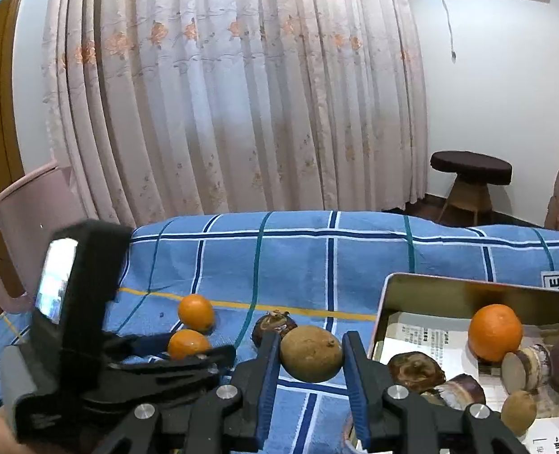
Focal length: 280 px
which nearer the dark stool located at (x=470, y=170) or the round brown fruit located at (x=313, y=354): The round brown fruit.
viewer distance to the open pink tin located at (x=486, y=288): 17 cm.
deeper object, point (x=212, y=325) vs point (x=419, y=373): Point (x=212, y=325).
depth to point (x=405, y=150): 190 cm.
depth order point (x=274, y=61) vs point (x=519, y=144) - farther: Point (x=519, y=144).
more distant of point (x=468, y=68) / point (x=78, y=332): Point (x=468, y=68).
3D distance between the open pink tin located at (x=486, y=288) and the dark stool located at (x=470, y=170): 167 cm.
